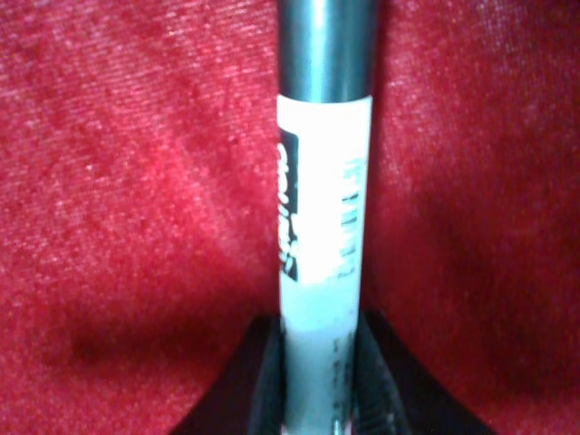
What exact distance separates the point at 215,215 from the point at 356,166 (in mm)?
30

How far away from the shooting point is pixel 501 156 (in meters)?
0.10

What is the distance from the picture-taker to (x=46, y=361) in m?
0.11

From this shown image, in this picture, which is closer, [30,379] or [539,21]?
[539,21]

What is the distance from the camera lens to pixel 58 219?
4.02 inches

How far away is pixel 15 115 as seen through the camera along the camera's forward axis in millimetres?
96

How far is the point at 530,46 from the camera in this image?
0.306ft

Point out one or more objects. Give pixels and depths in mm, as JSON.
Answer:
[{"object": "pen", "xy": [322, 227], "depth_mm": 89}]

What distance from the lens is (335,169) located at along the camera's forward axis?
8.6cm

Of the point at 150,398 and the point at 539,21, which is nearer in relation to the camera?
the point at 539,21

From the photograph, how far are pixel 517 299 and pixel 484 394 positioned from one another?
22 millimetres

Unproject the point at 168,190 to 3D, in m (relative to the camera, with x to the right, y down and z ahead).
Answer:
(-0.022, -0.004, 0.100)

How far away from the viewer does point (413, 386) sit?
0.08 m

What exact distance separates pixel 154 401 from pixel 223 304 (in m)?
0.03

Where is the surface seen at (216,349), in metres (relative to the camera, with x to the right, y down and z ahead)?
(-0.015, 0.027, 0.111)

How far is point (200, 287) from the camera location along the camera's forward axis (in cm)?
10.7
